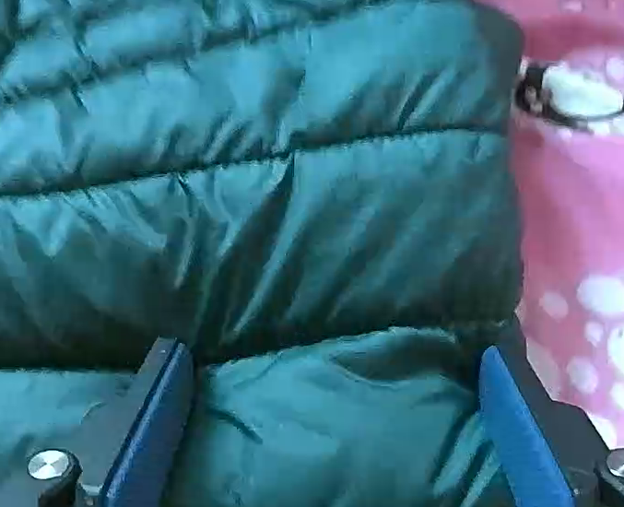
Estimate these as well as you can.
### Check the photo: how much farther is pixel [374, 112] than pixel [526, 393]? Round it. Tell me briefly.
Roughly 1 in farther from the camera.

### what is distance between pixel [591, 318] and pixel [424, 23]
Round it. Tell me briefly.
Roughly 4 in.

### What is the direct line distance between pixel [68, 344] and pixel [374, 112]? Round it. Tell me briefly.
Estimated: 3 in.

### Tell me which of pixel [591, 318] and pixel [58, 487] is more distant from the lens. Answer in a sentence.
That's pixel [591, 318].

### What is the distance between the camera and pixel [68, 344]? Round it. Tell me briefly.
Approximately 4 in.

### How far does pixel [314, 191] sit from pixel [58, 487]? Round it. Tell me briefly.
Approximately 3 in.

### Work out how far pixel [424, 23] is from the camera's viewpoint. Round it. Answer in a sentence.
Pixel [424, 23] sits about 5 in away.

